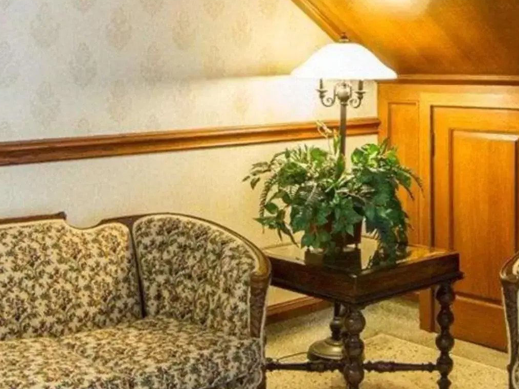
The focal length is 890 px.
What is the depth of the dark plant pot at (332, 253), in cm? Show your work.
Endpoints: (304, 249), (360, 249)
Real size ≈ 21.7 cm
Apparent size = 360 - 304 = 56 px
Distance from the camera = focal length · real size / apparent size = 890 · 21.7 / 56 = 344.9 cm
